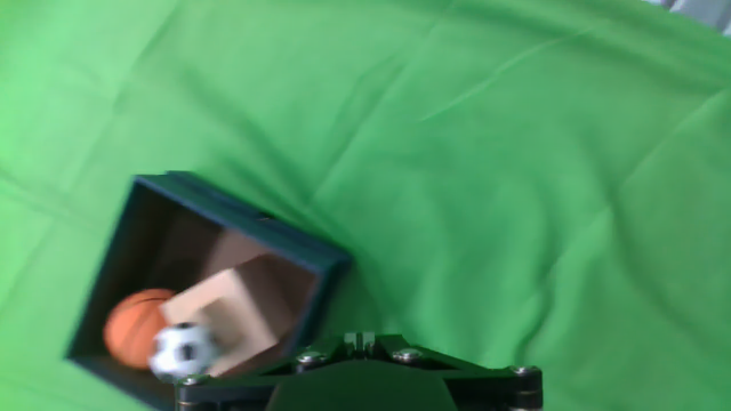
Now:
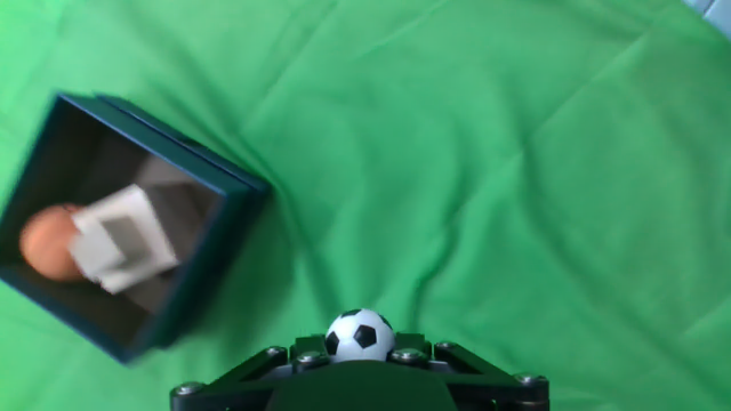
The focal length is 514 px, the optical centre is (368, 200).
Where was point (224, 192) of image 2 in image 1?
[318, 268]
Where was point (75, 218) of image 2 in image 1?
[165, 307]
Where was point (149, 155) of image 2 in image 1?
[225, 231]
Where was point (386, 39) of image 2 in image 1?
[461, 101]
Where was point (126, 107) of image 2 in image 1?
[199, 184]
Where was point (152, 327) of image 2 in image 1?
out of view
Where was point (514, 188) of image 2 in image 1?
[603, 244]
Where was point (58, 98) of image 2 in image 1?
[136, 183]
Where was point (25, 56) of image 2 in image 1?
[86, 135]
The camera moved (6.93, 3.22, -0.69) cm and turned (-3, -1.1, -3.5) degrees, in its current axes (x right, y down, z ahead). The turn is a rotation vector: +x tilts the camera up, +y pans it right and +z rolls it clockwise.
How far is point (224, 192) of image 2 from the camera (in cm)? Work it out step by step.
Match in image 1: (318, 268)
Lens distortion: small
Corrected for the turn = (318, 268) rotated by (3, 1.1, 3.5) degrees = (325, 238)
Shift in x = 325 - 224 = 101 px
Pixels from centre = 325 - 368 = -43 px
Depth = (focal length × move right - pixels from centre × move ahead) / shift = (514 × 6.93 - (-43) × (-0.69)) / 101 = (3562.02 - 29.67) / 101 = 3532.35 / 101 = 35.0 cm
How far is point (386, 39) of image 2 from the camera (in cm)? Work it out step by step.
Match in image 1: (461, 101)
Lens distortion: small
Corrected for the turn = (461, 101) rotated by (3, 1.1, 3.5) degrees = (479, 79)
Shift in x = 479 - 386 = 93 px
Pixels from centre = 479 - 368 = 111 px
Depth = (focal length × move right - pixels from centre × move ahead) / shift = (514 × 6.93 - 111 × (-0.69)) / 93 = (3562.02 - (-76.59)) / 93 = 3638.61 / 93 = 39.1 cm
